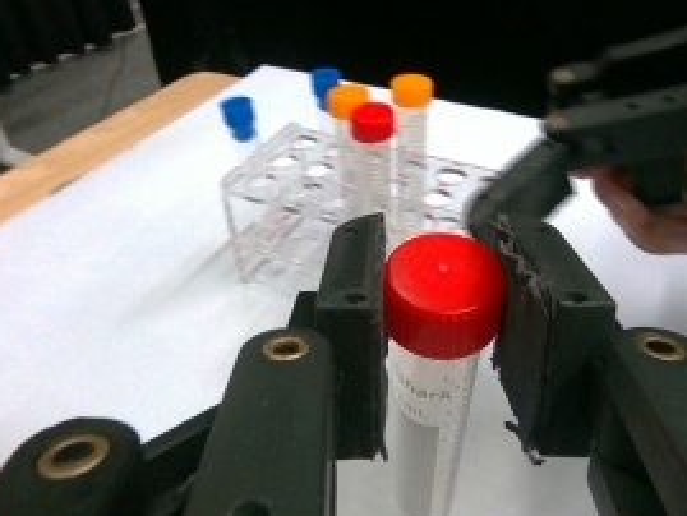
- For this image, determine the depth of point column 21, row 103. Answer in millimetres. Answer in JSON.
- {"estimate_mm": 1959}
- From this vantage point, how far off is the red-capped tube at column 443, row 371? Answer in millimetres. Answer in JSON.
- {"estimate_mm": 91}
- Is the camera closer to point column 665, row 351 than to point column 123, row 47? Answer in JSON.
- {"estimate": true}
